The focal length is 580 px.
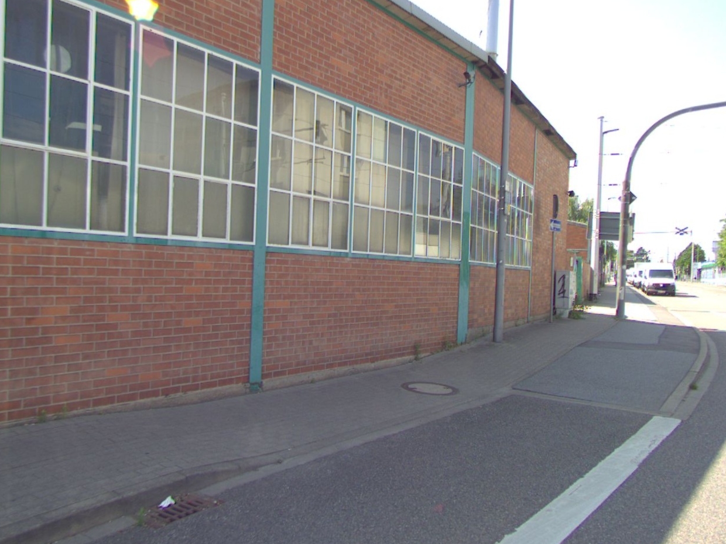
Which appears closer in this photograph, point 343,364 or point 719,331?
point 343,364

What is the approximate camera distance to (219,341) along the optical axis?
20.4ft

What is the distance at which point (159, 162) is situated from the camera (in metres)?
5.87

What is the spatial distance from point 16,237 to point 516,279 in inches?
445

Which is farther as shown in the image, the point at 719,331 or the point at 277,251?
the point at 719,331

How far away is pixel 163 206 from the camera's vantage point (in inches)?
231

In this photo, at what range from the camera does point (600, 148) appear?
31149 millimetres

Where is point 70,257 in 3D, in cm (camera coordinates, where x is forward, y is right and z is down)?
(484, -256, -12)

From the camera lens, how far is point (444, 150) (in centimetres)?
1015

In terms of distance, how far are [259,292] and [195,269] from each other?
3.08 ft

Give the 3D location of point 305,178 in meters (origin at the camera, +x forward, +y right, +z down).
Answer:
(7.68, -0.77, -1.20)

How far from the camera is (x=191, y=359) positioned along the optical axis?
5915mm

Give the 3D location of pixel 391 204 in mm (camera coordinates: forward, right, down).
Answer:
(9339, 445, -1030)

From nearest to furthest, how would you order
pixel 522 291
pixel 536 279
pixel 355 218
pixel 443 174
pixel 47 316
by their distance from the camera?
pixel 47 316
pixel 355 218
pixel 443 174
pixel 522 291
pixel 536 279

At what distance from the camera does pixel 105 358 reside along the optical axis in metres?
5.12

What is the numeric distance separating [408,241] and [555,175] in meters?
9.48

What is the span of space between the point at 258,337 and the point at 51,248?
2612 mm

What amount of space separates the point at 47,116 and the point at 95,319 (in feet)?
5.70

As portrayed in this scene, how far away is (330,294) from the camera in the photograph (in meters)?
7.73

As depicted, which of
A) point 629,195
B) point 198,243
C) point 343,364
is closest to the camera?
point 198,243

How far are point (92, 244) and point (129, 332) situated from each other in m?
0.88

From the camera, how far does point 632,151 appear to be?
63.7 ft

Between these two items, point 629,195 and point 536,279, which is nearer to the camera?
point 536,279
